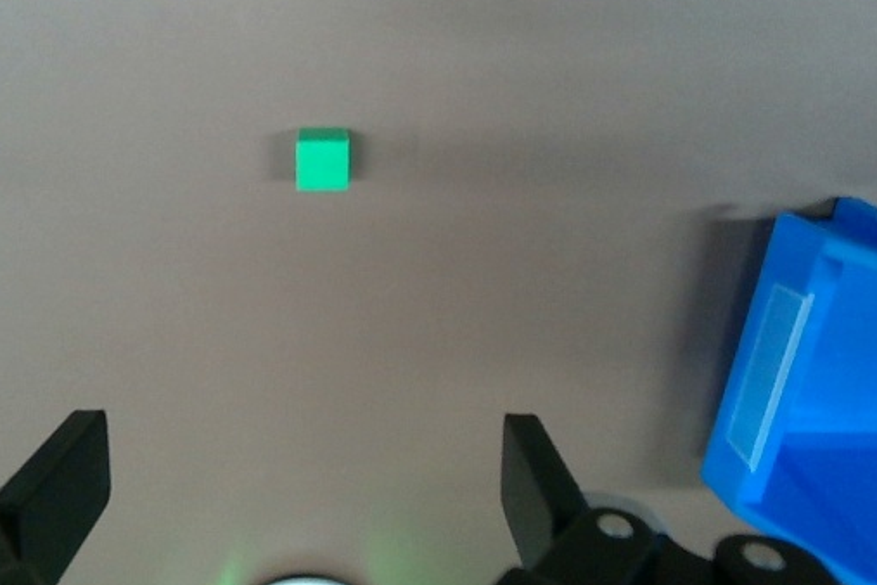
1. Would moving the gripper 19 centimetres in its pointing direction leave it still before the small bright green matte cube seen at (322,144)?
yes
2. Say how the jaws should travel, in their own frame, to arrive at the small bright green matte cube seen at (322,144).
left: 0.8 centimetres, up: 7.6 centimetres, forward: 28.9 centimetres
